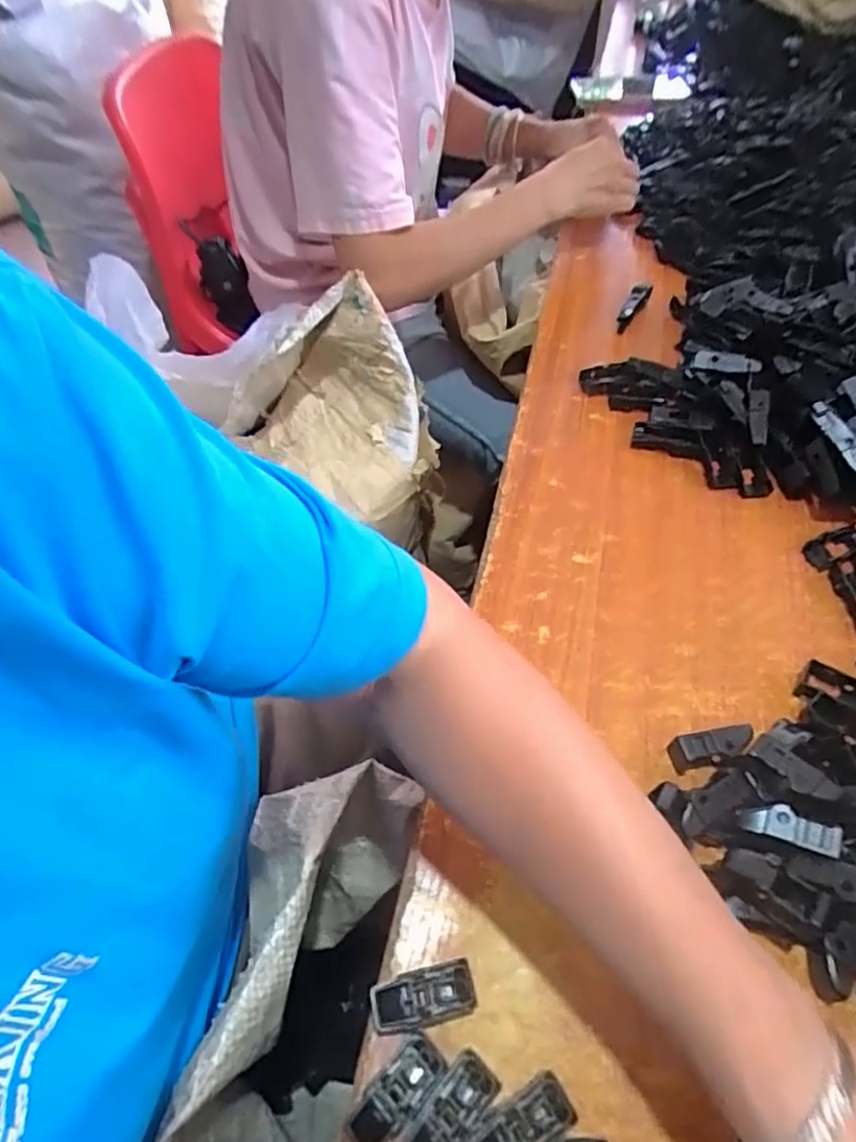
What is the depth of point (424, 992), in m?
0.314
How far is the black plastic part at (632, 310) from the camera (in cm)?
65.2
